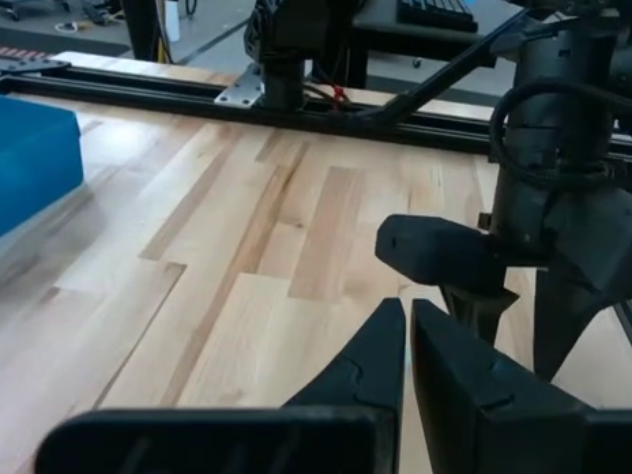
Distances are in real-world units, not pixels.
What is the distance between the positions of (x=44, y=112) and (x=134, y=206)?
12.1 cm

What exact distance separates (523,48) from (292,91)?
39.5cm

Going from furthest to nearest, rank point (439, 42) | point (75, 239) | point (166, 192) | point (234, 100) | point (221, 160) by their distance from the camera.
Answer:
1. point (439, 42)
2. point (234, 100)
3. point (221, 160)
4. point (166, 192)
5. point (75, 239)

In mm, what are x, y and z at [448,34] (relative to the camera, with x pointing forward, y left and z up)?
(818, -254, 387)

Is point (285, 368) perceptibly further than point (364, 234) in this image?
No

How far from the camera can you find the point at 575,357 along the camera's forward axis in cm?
30.7

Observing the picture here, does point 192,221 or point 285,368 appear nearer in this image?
point 285,368

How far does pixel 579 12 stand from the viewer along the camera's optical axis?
0.198m

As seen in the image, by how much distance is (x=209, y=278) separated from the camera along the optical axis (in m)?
0.368

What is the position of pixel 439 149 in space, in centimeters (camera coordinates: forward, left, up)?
(56.8, -16.3, 11.6)

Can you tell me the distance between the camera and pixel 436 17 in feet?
2.734

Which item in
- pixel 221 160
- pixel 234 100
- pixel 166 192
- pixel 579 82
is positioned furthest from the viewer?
pixel 234 100

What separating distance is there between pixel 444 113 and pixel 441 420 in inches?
24.51

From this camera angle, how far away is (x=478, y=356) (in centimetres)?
7.1

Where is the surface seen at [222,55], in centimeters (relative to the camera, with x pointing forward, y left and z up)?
(324.5, 65.4, 129.9)

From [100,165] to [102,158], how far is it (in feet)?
0.047

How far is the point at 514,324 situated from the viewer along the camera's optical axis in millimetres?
334

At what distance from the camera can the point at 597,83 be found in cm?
20.5

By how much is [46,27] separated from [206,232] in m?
4.050

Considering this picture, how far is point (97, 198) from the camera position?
0.452 metres

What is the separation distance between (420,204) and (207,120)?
1.015 ft

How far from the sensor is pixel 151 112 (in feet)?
1.997
